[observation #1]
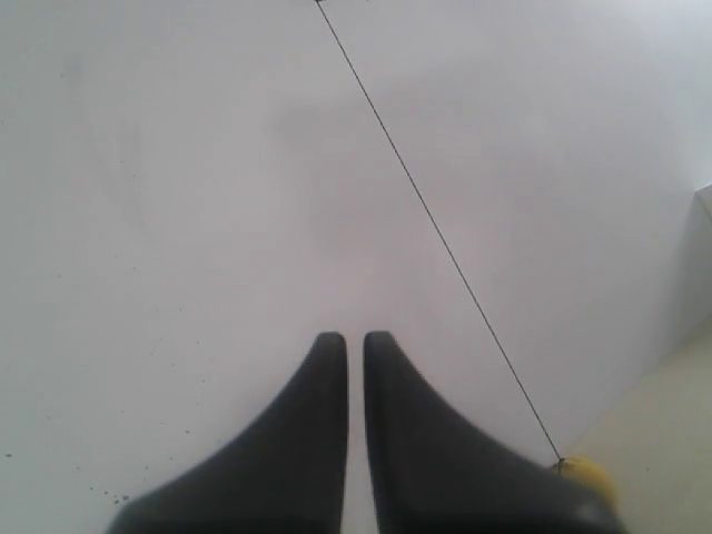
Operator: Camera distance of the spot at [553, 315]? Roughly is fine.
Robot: 902 millimetres.
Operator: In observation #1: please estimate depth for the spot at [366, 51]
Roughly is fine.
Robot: 762 millimetres.
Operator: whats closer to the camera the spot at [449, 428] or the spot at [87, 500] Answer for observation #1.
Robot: The spot at [449, 428].
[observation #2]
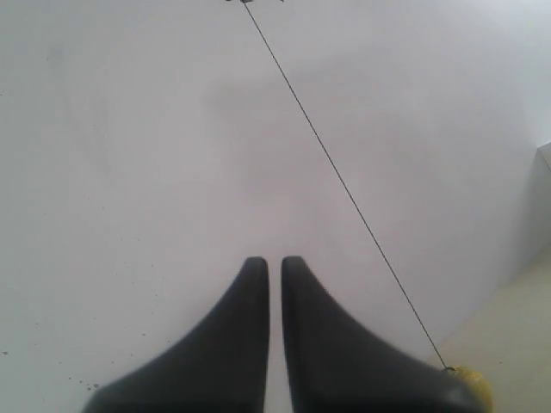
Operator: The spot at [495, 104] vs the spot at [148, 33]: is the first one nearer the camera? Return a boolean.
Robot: False
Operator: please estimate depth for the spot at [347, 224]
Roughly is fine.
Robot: 838 millimetres.
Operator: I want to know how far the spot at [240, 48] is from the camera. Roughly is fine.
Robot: 784 millimetres.
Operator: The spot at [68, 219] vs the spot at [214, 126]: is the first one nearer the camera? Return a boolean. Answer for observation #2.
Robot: True
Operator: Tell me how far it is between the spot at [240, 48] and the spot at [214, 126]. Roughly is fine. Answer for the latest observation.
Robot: 166 millimetres.
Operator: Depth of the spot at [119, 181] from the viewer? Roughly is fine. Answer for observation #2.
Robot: 632 millimetres.
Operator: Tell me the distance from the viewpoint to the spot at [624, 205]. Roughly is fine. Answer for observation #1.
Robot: 1034 millimetres.
